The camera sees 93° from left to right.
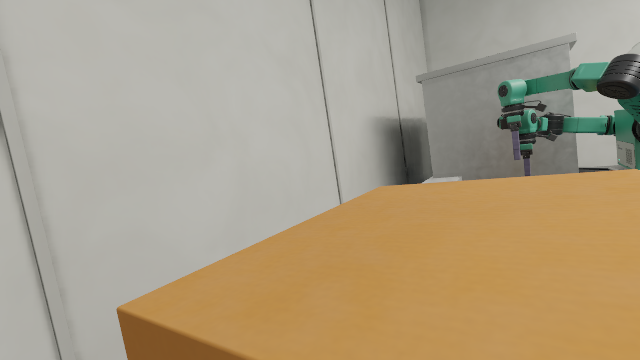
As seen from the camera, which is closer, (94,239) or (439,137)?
(94,239)

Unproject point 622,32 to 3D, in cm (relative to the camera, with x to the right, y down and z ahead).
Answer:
(270.4, -131.9, 270.0)

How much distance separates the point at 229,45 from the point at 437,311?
1.236 meters

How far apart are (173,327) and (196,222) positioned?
87.5 centimetres

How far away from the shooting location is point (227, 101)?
3.724 feet

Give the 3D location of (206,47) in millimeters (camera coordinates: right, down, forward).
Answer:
(-404, -472, 1076)

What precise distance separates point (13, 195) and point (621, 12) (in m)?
4.193

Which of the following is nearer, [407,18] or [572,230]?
[572,230]

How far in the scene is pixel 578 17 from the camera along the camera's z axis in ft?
9.324

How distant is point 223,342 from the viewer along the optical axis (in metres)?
0.156

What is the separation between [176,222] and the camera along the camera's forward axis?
3.075 ft

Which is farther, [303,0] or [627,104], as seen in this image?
[303,0]

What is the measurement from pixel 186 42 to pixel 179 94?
188 millimetres

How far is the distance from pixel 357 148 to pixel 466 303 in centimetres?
185.3

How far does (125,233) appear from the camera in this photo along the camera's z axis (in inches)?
32.20

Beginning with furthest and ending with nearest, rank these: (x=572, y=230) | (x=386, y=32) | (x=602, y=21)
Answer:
(x=602, y=21), (x=386, y=32), (x=572, y=230)

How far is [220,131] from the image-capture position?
109.9 cm

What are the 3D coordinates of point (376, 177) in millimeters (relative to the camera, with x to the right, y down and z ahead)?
(411, -18, 2195)

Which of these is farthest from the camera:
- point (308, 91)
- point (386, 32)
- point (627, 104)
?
point (386, 32)

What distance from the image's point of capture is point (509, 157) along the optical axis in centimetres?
170.3

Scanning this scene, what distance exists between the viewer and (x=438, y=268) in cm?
20.3

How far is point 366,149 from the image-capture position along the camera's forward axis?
2.093 meters

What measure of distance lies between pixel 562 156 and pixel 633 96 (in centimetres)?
93.0
